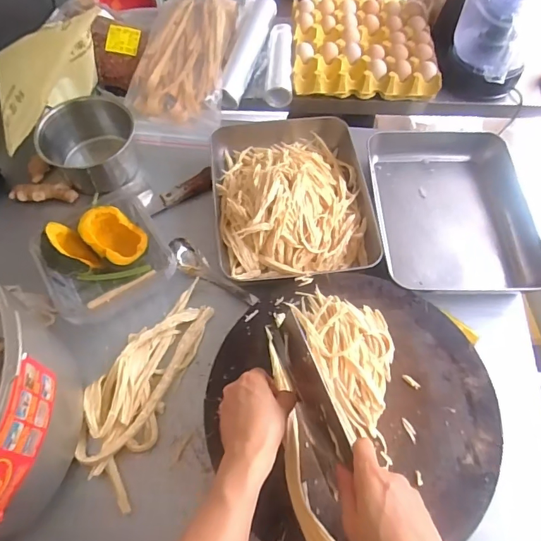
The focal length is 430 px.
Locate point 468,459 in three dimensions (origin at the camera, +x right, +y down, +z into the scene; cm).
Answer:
(22.4, 21.4, 49.1)

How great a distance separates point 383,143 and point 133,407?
0.62 m

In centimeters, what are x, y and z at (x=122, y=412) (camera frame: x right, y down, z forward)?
(-18.5, 17.7, 54.1)

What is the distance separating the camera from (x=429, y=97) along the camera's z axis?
88.9cm

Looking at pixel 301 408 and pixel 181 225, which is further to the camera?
pixel 181 225

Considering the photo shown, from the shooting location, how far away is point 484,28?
2.740 ft

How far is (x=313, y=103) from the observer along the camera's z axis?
1112 millimetres

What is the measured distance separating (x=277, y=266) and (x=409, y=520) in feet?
1.22

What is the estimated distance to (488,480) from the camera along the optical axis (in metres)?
0.48

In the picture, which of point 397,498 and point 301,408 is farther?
point 301,408

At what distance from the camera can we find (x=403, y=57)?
88.2 centimetres

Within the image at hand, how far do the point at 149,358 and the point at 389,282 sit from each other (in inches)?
13.56

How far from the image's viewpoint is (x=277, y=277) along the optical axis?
0.63 metres

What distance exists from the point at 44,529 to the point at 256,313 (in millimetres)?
341

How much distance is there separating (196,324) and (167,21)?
67.6cm

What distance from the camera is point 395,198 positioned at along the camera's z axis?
0.72 metres

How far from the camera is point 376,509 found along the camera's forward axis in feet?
1.14

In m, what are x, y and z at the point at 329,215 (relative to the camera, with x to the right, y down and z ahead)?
(0.089, -0.084, 0.656)

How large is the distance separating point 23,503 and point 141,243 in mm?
338

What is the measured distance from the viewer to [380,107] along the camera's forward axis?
1.04m

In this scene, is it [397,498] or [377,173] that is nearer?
[397,498]

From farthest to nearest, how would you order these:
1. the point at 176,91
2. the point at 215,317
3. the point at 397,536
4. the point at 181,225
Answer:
the point at 176,91, the point at 181,225, the point at 215,317, the point at 397,536

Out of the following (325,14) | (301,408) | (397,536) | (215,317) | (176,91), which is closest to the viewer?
(397,536)
